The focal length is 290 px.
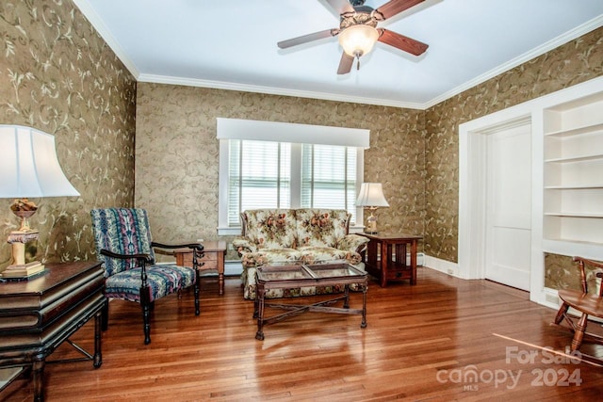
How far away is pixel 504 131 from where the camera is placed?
3982 millimetres

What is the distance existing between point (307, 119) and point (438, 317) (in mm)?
3216

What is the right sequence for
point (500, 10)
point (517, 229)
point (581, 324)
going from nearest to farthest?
point (581, 324) < point (500, 10) < point (517, 229)

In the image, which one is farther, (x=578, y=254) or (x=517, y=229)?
(x=517, y=229)

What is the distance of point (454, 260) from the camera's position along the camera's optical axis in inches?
173

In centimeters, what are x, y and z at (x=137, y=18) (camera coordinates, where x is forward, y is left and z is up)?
(277, 155, 172)

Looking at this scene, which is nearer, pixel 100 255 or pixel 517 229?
pixel 100 255

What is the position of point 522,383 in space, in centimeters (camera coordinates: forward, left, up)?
(180, -136, -112)

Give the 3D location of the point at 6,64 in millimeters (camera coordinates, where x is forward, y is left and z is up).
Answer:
(1742, 1753, 811)

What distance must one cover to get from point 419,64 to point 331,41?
127cm

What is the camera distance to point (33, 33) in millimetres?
1970

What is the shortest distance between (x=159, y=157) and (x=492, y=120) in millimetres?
4473

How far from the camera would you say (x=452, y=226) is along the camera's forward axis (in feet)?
14.6

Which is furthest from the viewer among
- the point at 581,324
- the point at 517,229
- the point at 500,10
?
the point at 517,229

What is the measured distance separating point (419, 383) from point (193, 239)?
10.9 ft

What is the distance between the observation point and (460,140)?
14.2 ft

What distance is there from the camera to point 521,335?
95.5 inches

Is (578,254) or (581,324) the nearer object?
(581,324)

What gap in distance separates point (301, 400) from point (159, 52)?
12.1 ft

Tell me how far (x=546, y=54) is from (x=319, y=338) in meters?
3.78

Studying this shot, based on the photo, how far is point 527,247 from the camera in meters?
3.69

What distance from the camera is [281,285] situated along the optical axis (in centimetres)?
236

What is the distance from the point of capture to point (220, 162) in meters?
4.25
